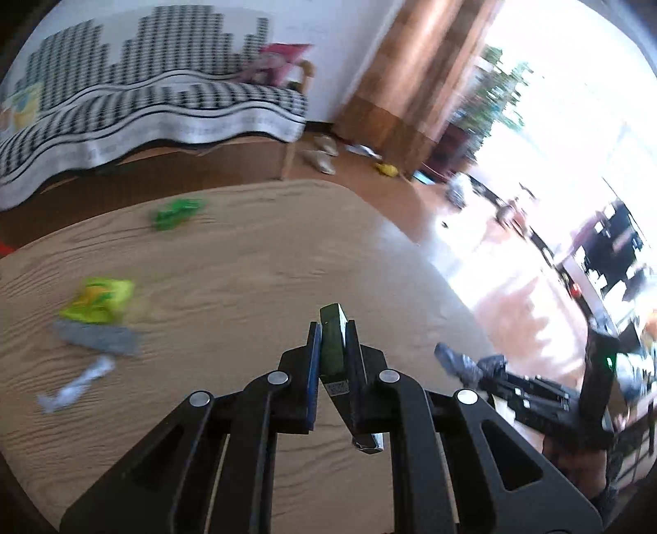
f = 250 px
does the round wooden table near (x=246, y=267) sit closer to the lens than the black-and-white throw near (x=143, y=107) does
Format: JSON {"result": true}
Judging from the image, how far is the black-and-white throw near (x=143, y=107) from pixel (x=326, y=107), in centimetres? Format: JSON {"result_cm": 166.3}
What's the as-the-crow-flies distance from the flat white-and-green box near (x=332, y=349) to the green toy near (x=177, y=211), in centimetres? Format: JSON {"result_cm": 30.6}
Any idea how far pixel (x=310, y=133) is from the round wooden table near (x=246, y=267), in centimetres? Format: JSON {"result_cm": 197.5}
